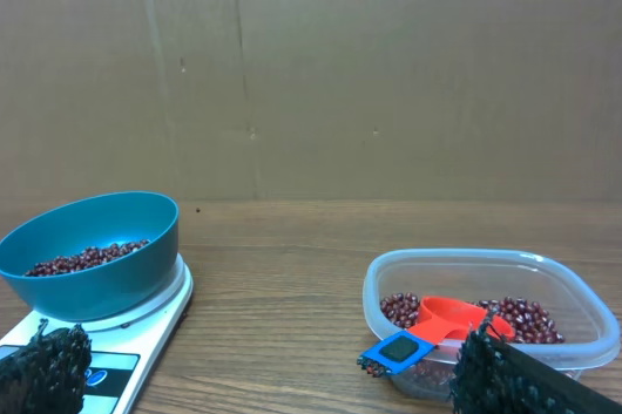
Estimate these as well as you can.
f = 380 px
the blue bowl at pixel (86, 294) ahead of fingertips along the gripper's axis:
7 inches.
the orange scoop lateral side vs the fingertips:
Right.
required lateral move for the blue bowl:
Left.
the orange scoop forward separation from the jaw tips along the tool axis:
6 inches.
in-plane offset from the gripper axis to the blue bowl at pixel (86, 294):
Left by 6 inches and down by 5 inches.
